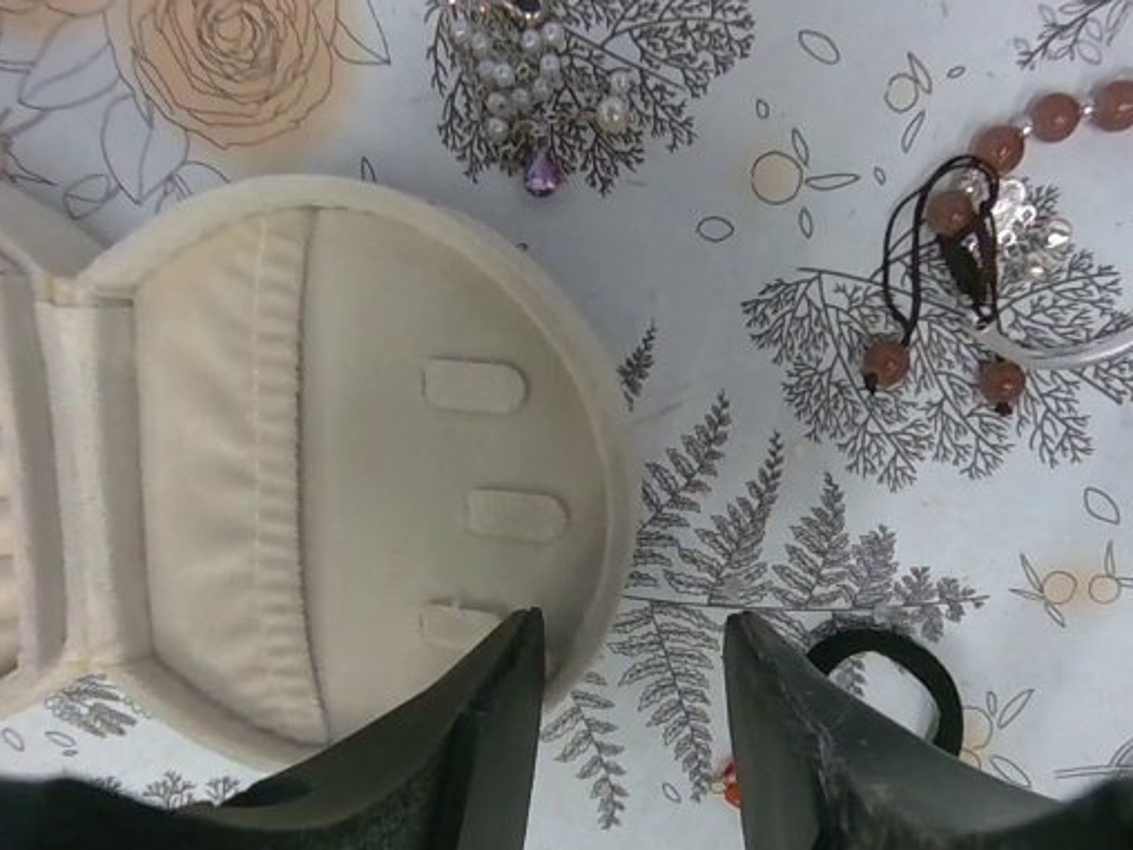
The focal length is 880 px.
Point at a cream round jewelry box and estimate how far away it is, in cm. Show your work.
Position in the image: (259, 451)
Edge pixels: (266, 761), (283, 177)
Size in the image = sqrt((283 - 266)^2 + (761 - 177)^2) = 584 px
Physical size ≈ 9.9 cm
Distance = focal length * physical size / size in the image = 880 * 9.9 / 584 = 14.9 cm
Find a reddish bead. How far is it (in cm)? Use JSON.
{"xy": [1058, 110], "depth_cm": 14.8}
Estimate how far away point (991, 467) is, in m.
0.166
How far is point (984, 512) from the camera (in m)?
0.168
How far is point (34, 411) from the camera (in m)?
0.140
